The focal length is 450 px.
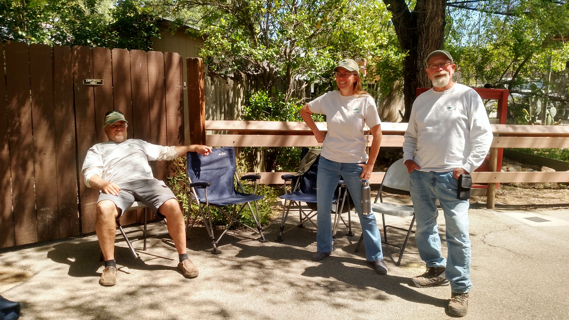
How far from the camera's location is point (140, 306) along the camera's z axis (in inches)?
128

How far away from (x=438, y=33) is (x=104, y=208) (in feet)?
20.8

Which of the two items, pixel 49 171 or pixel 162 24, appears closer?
pixel 49 171

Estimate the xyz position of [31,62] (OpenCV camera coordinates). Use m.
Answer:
(-2.45, -0.94, 4.39)

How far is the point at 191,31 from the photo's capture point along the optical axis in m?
8.01

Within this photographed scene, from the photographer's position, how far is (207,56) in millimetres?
7297

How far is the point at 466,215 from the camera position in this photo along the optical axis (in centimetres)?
340

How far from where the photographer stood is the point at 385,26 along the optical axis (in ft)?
32.8

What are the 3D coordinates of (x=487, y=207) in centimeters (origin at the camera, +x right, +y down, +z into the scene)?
(292, 68, 655)

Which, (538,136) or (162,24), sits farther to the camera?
(162,24)

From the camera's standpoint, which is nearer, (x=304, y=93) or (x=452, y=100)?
(x=452, y=100)

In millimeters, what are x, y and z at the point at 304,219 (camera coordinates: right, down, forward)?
(223, 685, 5195)

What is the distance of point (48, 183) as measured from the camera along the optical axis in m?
4.56

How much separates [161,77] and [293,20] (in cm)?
244

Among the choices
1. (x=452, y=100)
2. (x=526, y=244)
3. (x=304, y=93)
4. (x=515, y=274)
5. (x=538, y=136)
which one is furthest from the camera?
(x=304, y=93)

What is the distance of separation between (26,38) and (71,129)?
8150 millimetres

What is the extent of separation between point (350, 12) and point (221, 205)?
4.18 meters

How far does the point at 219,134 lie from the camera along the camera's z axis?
20.0ft

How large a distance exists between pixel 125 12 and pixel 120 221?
8666 mm

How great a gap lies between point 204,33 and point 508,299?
5.94 metres

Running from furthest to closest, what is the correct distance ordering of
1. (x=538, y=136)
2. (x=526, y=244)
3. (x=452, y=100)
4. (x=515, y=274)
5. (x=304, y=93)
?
1. (x=304, y=93)
2. (x=538, y=136)
3. (x=526, y=244)
4. (x=515, y=274)
5. (x=452, y=100)

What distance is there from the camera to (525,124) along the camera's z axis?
35.9 feet

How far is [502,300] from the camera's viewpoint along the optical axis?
138 inches
